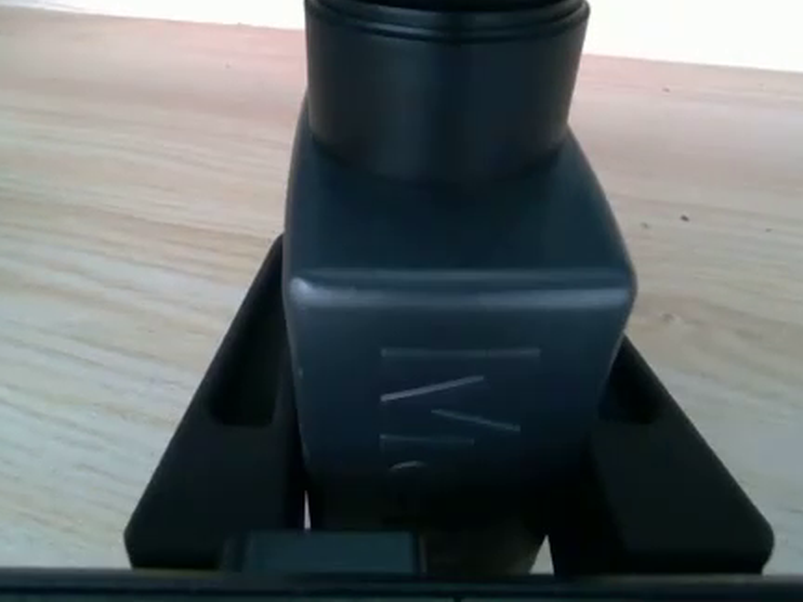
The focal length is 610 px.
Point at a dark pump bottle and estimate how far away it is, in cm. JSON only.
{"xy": [460, 277], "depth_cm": 6.0}
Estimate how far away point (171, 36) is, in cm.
38.0
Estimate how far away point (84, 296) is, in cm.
19.3
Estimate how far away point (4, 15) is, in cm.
43.2
